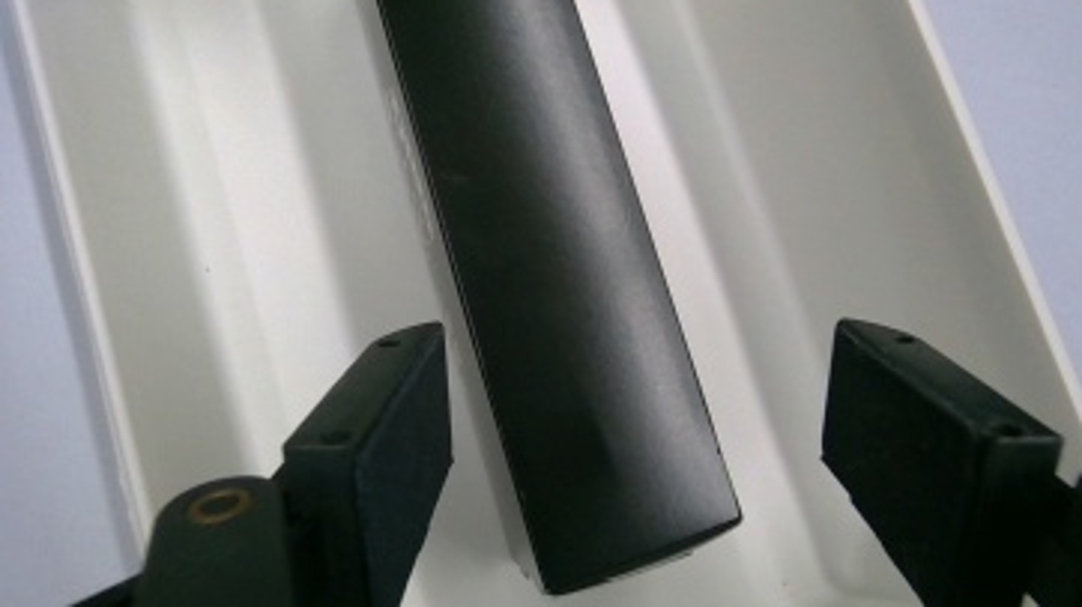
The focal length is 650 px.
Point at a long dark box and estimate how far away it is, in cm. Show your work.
Location: (614, 458)
Endpoints: (457, 280), (643, 224)
Size in the image = sqrt((643 - 457)**2 + (280 - 224)**2) = 194 px
Physical size ~ 4.6 cm
Distance = focal length * physical size / size in the image = 650 * 4.6 / 194 = 15.4 cm
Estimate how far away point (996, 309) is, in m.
0.17
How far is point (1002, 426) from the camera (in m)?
0.07
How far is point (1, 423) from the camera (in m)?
0.16
